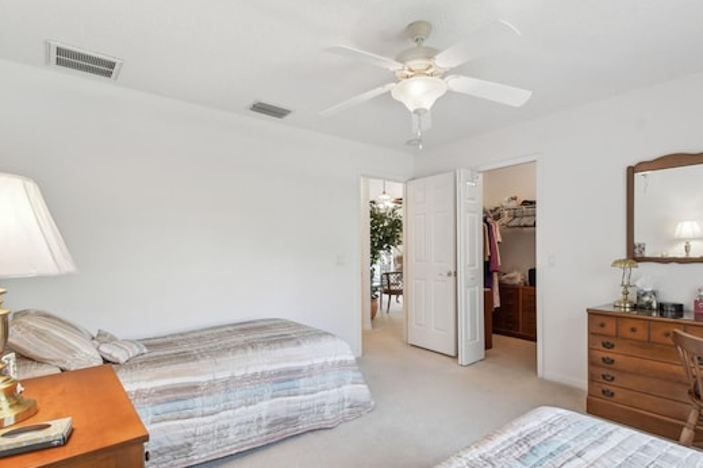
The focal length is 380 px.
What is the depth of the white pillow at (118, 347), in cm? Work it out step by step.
Endpoints: (94, 336), (147, 352)
True size ≈ 33.3 cm
Size in pixels = √((147 - 94)² + (352 - 336)²) = 55 px
Distance = focal length × true size / size in pixels = 380 × 33.3 / 55 = 230.1 cm
